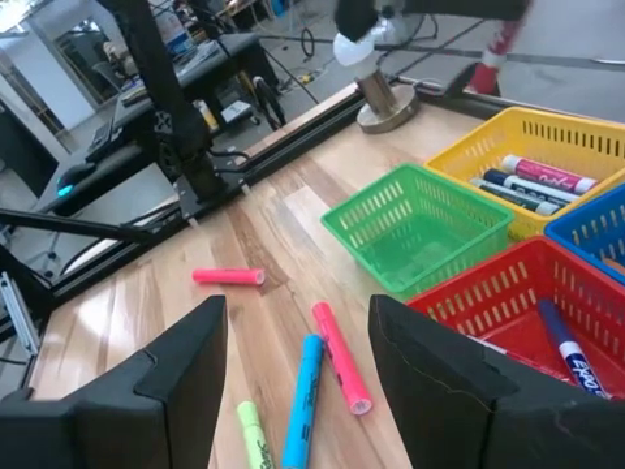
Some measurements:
- In top-left-origin pixel coordinates, is the y of the magenta marker @ 561,180 minus the y of the pink marker @ 350,382 positive or negative?
- negative
- Suppose you tipped the photo onto its side so its top edge faced right. Which of the magenta marker @ 561,180 or the pink marker @ 350,382 would sit nearer the right edge?
- the magenta marker
- If someone at the camera is told to take the rightmost of the two, which do they pick, the magenta marker @ 561,180 or the pink marker @ 350,382?
- the magenta marker
- With x growing to the right, is centre_x minus the magenta marker @ 561,180's x less than zero?
- yes
